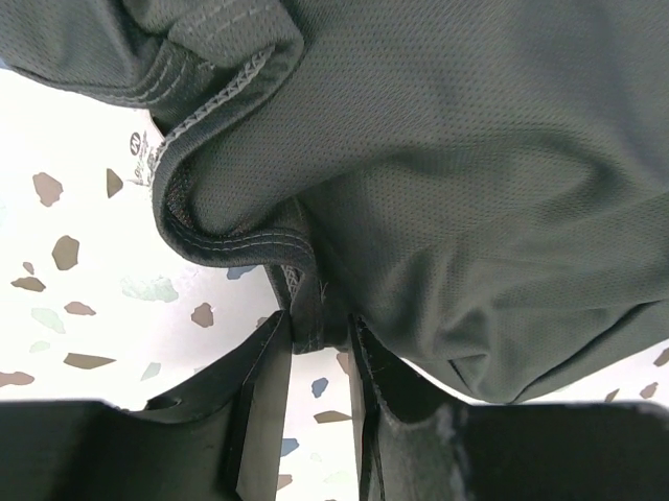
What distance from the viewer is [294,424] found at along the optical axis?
187mm

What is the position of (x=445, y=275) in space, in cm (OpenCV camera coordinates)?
(3.4, 0.7, 13.1)

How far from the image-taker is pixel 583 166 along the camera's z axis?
98 millimetres

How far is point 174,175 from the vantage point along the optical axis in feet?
0.335

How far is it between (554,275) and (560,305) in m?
0.018

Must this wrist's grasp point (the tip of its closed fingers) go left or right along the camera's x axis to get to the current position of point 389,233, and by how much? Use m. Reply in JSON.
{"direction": "right", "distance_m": 0.022}

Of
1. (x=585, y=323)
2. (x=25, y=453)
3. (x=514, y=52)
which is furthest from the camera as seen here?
(x=585, y=323)

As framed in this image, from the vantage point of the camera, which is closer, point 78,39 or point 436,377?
point 78,39

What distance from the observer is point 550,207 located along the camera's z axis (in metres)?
0.114

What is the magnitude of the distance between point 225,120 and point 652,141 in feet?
0.337

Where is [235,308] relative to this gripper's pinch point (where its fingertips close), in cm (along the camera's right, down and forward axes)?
(-3.2, -0.3, 0.8)

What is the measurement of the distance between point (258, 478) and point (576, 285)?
0.397 ft

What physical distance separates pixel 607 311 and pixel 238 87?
15.1 centimetres

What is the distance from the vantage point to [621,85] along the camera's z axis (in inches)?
3.61

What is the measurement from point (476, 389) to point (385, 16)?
5.85 inches

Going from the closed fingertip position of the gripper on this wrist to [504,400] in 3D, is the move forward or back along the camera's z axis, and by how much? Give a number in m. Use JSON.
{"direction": "forward", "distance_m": 0.028}

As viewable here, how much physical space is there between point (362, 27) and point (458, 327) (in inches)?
4.21

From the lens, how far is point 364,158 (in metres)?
0.094

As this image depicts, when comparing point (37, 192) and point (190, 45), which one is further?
point (37, 192)

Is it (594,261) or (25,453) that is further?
(594,261)

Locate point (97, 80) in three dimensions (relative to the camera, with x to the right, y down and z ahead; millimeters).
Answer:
(-52, -37, 87)

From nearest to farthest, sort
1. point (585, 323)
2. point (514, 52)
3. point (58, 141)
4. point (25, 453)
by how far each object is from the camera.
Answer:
point (25, 453) < point (514, 52) < point (58, 141) < point (585, 323)

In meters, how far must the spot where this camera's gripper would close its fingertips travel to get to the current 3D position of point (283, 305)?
0.014

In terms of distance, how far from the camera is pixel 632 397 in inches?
8.13

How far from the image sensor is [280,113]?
99 mm

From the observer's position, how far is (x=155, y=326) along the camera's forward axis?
6.12 inches

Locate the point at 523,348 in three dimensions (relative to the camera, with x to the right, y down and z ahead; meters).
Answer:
(0.075, 0.039, 0.166)
